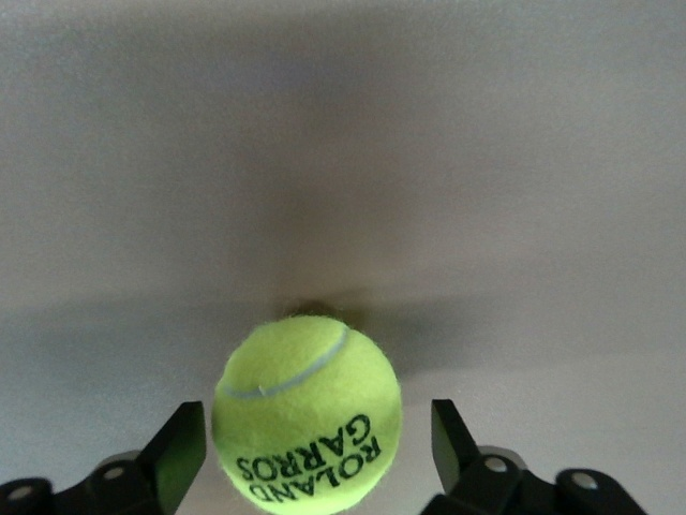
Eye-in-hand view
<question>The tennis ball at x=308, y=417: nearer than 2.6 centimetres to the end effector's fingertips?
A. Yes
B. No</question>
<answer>B</answer>
